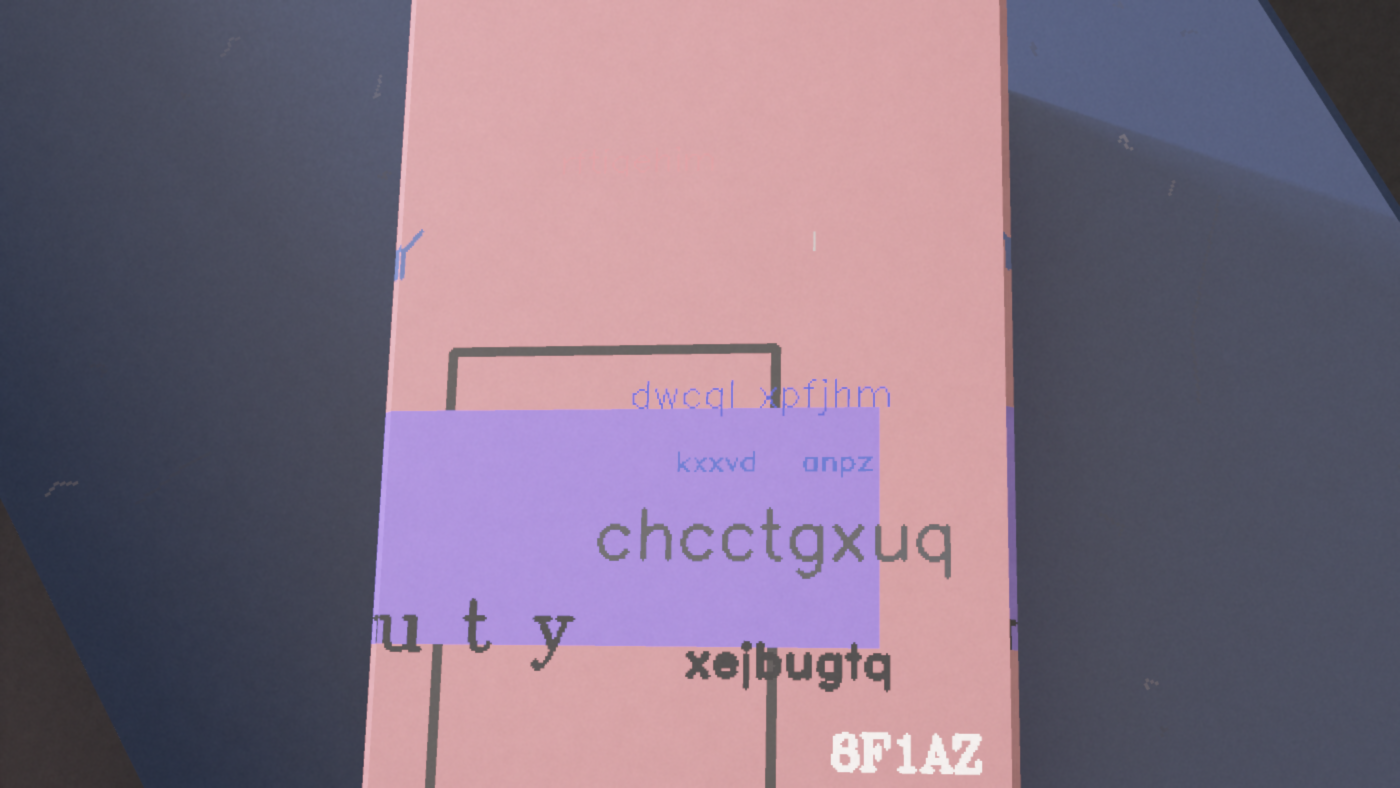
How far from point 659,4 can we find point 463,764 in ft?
0.27

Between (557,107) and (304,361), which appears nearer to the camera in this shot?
(557,107)

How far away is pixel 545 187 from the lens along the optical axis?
0.629ft

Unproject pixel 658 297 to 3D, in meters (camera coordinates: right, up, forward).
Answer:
(-0.004, 0.010, 0.187)

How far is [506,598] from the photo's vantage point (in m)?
0.18

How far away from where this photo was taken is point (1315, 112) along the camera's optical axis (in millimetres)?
262

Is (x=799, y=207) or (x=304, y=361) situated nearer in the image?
(x=799, y=207)

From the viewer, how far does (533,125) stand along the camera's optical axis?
7.62 inches

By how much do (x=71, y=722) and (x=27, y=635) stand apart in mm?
14

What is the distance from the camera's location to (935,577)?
0.580 ft

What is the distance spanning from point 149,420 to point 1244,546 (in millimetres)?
162

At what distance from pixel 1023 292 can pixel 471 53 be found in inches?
3.91

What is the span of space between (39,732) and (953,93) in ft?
0.49

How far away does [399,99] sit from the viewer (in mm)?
282

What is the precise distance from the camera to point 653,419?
0.18 m

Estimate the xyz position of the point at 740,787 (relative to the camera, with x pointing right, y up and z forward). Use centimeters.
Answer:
(0.4, -3.8, 17.5)

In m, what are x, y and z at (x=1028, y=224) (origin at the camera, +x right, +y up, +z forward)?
(0.048, 0.025, 0.264)

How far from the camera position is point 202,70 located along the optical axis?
288mm

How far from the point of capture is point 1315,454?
250 mm

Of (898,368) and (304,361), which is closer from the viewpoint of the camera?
(898,368)

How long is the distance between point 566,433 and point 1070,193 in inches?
4.30
